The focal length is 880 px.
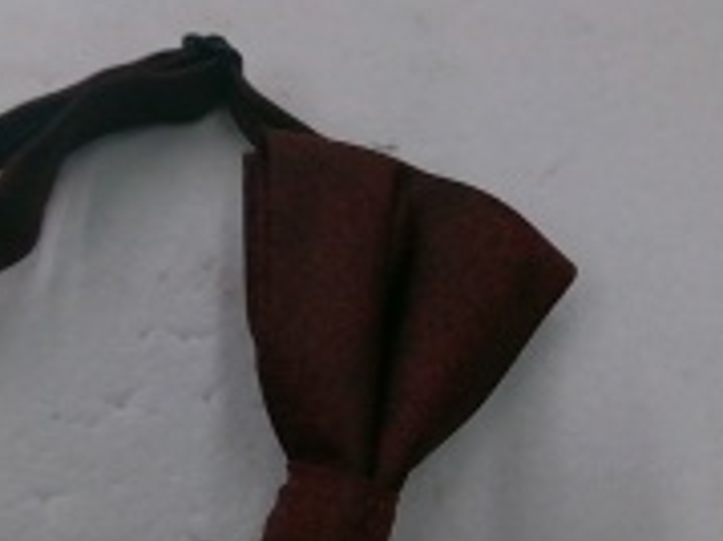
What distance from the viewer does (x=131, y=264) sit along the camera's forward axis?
0.16m

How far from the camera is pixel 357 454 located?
12.4 centimetres

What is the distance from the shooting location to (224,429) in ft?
0.48

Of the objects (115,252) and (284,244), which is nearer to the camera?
(284,244)

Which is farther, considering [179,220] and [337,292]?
[179,220]

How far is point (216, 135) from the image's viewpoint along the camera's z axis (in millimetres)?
167

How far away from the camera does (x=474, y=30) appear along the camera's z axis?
0.18 meters

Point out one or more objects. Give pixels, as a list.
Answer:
- bow tie [385, 308]

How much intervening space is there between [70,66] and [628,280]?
0.11 meters

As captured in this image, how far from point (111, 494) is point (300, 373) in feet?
0.14

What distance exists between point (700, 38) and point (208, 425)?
0.12m

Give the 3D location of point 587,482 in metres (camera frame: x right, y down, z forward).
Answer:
(0.036, 0.035, 0.147)

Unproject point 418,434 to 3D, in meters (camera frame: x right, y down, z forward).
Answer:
(0.008, 0.024, 0.130)

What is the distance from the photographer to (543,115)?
0.17 m

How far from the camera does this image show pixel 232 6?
0.18 m

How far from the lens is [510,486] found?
146mm

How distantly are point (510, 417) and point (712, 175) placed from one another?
0.06 meters
